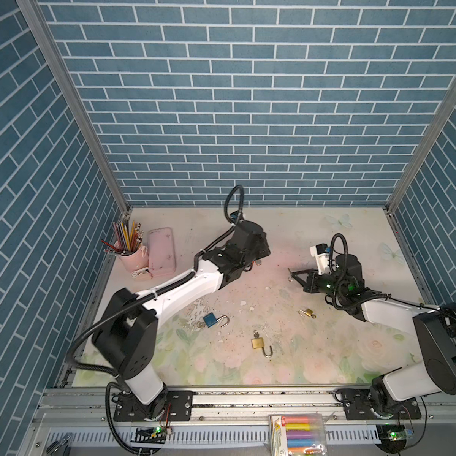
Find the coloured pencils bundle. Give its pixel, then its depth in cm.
(128, 238), 97.1 cm
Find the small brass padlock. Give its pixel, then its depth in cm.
(307, 312), 92.6 cm
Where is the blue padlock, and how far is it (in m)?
(210, 320), 0.894 m
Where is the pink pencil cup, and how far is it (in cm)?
(138, 260), 98.5 cm
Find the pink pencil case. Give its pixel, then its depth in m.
(160, 240), 1.100 m
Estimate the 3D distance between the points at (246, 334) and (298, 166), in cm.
65.3
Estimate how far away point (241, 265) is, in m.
0.647
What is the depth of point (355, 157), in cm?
108.7
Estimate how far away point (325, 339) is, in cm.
87.8
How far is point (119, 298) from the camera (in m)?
0.463
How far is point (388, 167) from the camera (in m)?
1.123
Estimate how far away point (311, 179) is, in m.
1.158
